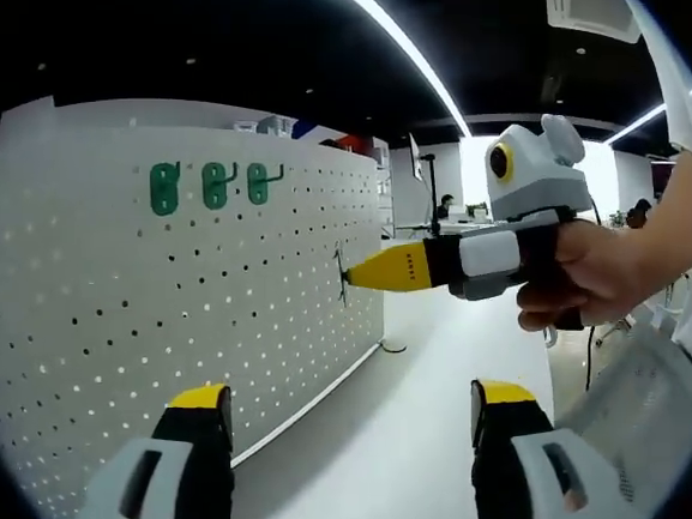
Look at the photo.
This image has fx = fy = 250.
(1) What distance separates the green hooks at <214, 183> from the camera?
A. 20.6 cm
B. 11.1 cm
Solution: A
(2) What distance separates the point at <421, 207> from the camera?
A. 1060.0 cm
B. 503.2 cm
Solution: B
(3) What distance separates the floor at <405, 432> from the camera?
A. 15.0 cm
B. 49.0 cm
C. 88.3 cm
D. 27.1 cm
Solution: D
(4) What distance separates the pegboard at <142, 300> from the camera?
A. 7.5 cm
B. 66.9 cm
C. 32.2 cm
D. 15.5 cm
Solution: D
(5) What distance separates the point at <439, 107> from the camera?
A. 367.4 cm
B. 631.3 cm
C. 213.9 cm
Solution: A
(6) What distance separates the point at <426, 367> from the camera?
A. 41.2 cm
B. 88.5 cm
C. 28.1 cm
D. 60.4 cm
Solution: A
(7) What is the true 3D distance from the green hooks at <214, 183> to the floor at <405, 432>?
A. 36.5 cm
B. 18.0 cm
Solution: A
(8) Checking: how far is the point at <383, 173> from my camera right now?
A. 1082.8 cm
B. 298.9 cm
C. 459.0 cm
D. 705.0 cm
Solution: C
